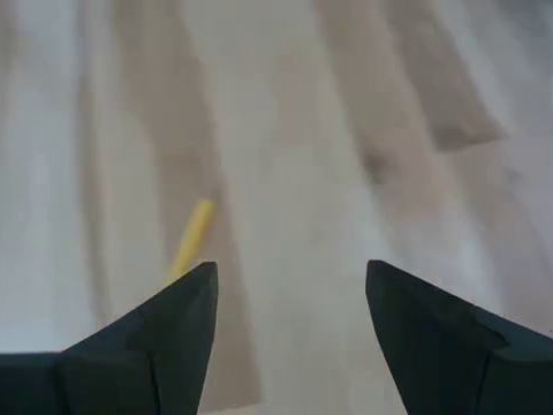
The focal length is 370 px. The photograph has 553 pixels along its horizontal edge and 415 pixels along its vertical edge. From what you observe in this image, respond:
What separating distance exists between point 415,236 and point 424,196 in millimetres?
25

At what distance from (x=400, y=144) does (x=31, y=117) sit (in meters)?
0.276

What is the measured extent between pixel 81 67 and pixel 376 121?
23.2cm

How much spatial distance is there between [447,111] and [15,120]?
0.317 meters

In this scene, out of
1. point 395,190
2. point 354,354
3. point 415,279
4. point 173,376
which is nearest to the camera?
point 173,376

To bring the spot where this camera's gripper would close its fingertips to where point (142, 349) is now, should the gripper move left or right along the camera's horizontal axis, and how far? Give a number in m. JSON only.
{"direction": "left", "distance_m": 0.026}

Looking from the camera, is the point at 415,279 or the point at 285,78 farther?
the point at 285,78

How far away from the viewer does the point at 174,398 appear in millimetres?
68

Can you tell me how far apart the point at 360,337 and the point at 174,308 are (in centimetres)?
15.6

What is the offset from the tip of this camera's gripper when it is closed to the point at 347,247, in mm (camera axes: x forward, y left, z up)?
(111, -36, -4)

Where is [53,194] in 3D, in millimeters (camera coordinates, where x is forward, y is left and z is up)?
(262, 162, 10)

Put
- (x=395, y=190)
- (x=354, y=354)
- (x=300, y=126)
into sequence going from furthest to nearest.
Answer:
(x=300, y=126)
(x=395, y=190)
(x=354, y=354)

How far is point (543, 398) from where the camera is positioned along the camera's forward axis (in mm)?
50

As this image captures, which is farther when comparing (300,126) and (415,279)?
(300,126)

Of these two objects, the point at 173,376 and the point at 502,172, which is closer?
the point at 173,376

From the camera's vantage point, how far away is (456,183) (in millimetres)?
220

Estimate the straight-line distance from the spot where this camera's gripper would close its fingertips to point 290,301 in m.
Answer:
0.113

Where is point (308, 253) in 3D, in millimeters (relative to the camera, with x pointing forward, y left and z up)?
(223, -18, -27)

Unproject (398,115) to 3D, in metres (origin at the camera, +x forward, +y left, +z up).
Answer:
(0.237, -0.075, 0.057)

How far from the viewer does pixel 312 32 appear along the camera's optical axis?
26.3 cm

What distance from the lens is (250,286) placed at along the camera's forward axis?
222mm

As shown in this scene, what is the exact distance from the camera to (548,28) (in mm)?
236

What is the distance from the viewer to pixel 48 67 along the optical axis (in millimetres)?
295

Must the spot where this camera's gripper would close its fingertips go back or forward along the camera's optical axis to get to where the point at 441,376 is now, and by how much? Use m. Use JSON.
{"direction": "back", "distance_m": 0.038}

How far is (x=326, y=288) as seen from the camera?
216 mm

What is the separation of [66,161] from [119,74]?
7.8 cm

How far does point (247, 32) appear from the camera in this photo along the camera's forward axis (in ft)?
0.893
